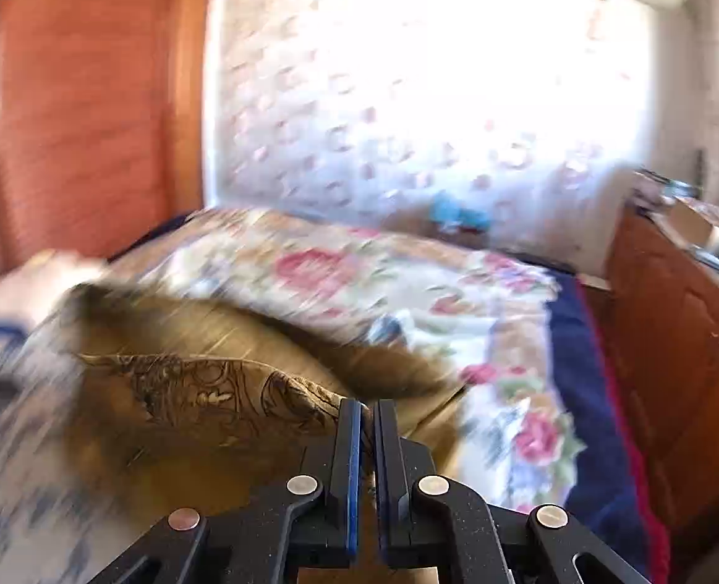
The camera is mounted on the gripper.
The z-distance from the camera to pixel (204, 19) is 1.754m.
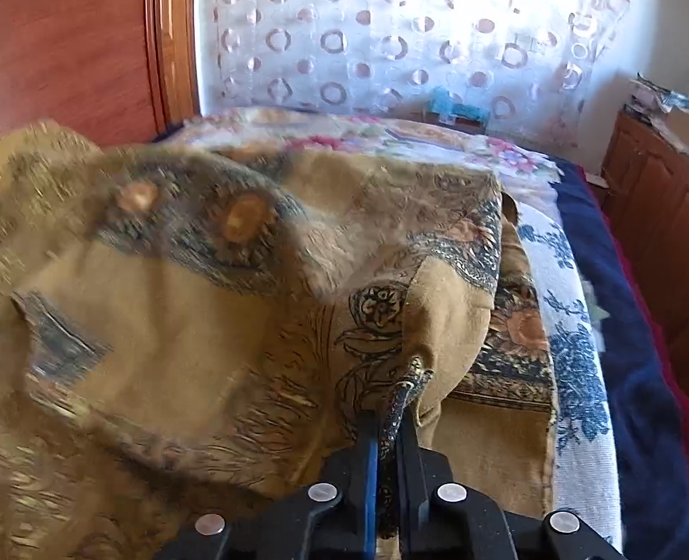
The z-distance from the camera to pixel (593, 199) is 0.981m.
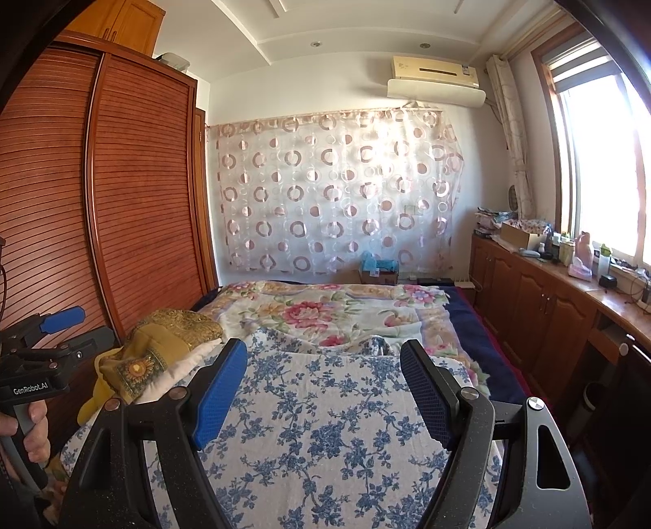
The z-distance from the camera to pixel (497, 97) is 1.381m.
